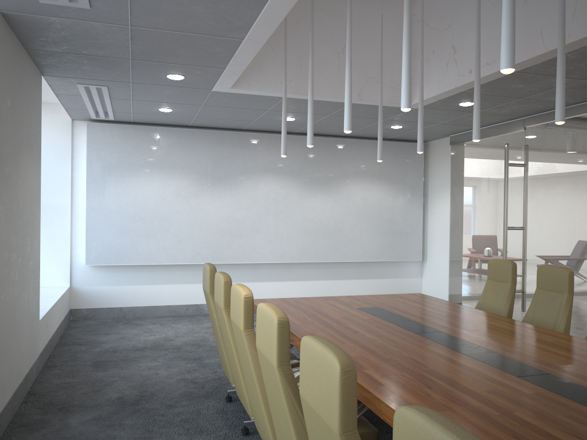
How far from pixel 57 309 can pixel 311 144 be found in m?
4.64

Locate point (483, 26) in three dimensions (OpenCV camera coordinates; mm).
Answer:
(2148, -2194, 5747)

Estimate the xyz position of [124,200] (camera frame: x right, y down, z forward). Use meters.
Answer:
(-2.97, -0.34, 8.94)

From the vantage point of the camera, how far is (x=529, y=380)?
314 cm

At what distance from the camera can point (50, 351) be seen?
674 cm

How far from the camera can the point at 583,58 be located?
5.06 metres

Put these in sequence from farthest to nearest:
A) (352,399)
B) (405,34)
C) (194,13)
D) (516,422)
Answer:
1. (194,13)
2. (405,34)
3. (516,422)
4. (352,399)

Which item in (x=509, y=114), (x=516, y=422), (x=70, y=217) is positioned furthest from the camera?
(x=70, y=217)

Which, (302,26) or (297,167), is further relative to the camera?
(297,167)

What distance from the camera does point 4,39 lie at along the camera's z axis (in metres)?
4.26

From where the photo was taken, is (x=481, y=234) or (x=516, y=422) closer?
(x=516, y=422)

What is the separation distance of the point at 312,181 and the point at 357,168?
1.00 metres

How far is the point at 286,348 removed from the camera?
253cm

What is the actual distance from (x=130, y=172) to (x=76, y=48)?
413cm

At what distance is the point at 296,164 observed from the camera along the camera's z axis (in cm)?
987

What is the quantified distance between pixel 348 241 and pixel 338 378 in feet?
28.0

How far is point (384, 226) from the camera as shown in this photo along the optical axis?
10.5 m

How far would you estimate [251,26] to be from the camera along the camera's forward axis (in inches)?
171

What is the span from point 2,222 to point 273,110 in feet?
14.8

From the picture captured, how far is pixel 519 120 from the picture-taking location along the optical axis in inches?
322

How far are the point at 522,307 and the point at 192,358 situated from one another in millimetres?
5191

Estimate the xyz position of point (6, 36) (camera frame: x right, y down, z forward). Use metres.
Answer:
(-2.45, -1.57, 4.34)

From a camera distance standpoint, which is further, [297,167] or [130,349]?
[297,167]
